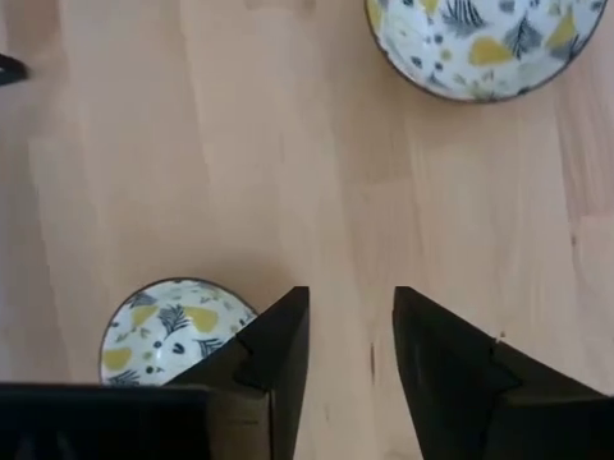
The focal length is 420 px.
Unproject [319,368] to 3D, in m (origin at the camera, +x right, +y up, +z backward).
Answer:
(0.009, -0.101, -0.301)

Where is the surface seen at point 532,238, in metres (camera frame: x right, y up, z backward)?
(0.150, -0.006, -0.273)

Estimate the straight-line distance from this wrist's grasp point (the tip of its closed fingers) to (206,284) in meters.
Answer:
0.158

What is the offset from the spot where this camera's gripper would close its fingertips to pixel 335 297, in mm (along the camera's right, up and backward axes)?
(10, -28, -187)

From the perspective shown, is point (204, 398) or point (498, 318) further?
point (498, 318)

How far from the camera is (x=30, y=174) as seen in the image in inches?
12.74

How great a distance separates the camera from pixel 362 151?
286 millimetres

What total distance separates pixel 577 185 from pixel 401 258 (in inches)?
4.81

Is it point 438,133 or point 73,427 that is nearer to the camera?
point 73,427

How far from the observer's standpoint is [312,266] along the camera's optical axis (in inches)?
11.68

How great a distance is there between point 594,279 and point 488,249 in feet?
0.228

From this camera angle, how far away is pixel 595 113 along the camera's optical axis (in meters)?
0.262

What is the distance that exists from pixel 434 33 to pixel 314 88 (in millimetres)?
84

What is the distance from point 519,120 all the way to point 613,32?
75mm

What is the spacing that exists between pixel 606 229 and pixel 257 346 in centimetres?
28.2

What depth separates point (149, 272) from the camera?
0.315 meters

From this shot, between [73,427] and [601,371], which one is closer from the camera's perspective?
[73,427]

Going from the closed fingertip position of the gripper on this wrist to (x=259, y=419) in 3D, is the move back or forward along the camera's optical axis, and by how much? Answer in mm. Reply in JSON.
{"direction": "back", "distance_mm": 53}

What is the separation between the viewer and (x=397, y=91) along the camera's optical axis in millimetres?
280

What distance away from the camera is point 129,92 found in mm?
308

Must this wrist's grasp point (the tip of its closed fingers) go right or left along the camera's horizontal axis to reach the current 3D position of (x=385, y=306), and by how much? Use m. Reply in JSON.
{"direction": "right", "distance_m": 0.045}

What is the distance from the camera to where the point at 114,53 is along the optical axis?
1.007 ft

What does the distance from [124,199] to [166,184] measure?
0.119 ft

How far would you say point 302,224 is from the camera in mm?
296

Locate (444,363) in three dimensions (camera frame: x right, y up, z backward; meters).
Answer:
(0.024, -0.023, -0.072)
